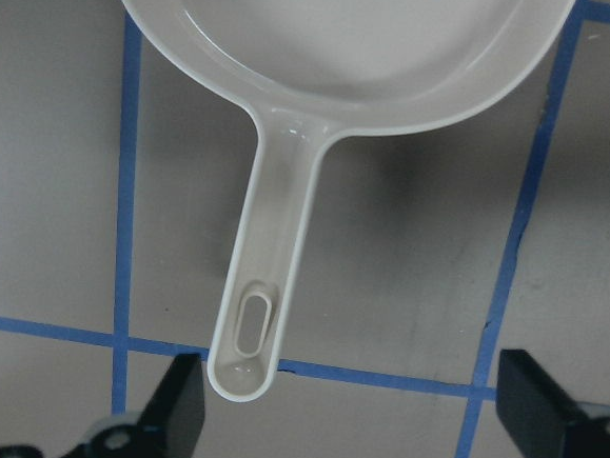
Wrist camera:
From this vantage point, how far off is the spot at pixel [165, 270]?
Answer:
30.9 centimeters, roughly.
From this vantage point, how far off is the spot at pixel [62, 156]?
Answer:
29.3 centimeters, roughly.
From this vantage point, how far off is the spot at pixel [158, 294]?
Answer:
31.3 centimeters, roughly.
From this vantage point, how far off is the spot at pixel [300, 446]?
Answer:
33.8 centimeters, roughly.
